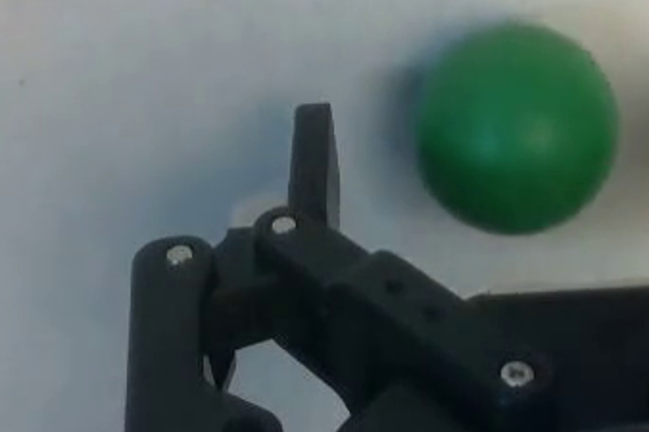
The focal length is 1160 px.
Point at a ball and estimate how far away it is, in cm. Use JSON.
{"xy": [517, 129], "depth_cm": 22.4}
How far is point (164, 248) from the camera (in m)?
0.179
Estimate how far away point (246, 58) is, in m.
0.261
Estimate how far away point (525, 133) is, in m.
0.224
